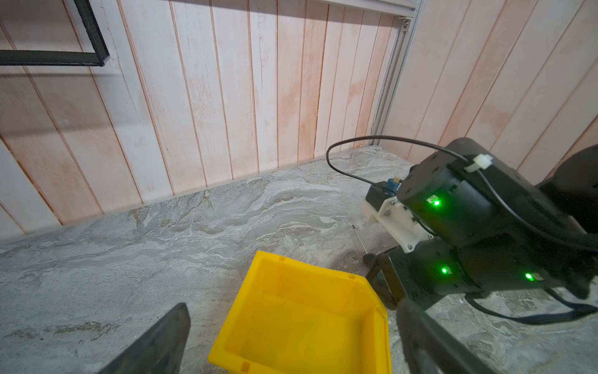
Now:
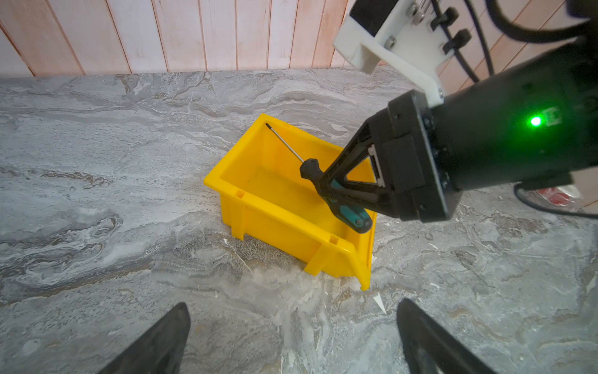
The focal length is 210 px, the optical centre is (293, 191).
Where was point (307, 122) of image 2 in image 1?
[297, 220]
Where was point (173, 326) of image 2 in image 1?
on the gripper
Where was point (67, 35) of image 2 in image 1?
[92, 188]
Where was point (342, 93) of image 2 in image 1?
[326, 183]
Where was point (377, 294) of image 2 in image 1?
out of view
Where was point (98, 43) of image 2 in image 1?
[117, 188]
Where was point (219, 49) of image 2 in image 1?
[216, 168]
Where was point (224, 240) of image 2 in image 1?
out of view
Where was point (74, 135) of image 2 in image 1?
[89, 280]
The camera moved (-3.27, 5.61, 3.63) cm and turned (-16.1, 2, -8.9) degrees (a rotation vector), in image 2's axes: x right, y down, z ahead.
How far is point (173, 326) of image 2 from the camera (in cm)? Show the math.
In image 1: it moves with the camera, so can't triangulate
Depth by eye: about 8.0 cm
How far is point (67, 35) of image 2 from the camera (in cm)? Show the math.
In image 1: (92, 188)
Lens distortion: small, but non-square pixels can throw off triangulation
Depth by eye: about 34.0 cm
